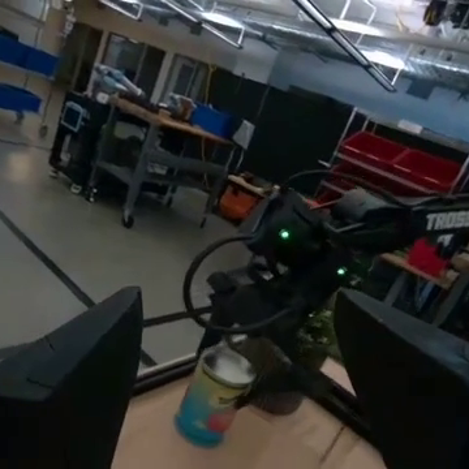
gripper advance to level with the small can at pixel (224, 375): 11.8 inches
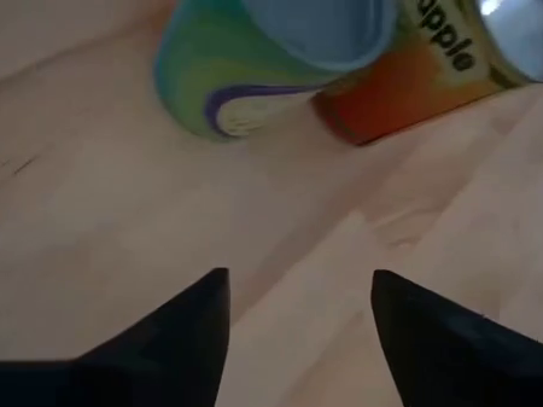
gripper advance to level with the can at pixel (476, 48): 2.1 inches
